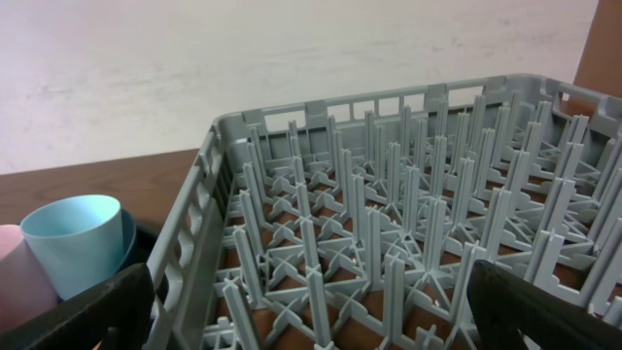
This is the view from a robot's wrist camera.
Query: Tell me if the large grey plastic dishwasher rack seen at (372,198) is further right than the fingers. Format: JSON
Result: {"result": true}
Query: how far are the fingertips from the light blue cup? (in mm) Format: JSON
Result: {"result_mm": 314}
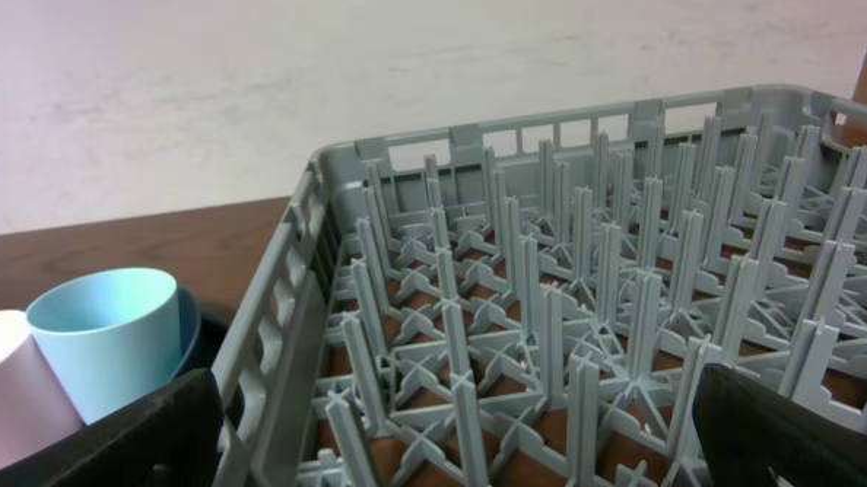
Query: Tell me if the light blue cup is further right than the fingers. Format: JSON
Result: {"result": false}
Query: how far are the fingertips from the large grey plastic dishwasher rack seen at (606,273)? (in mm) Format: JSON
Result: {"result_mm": 249}
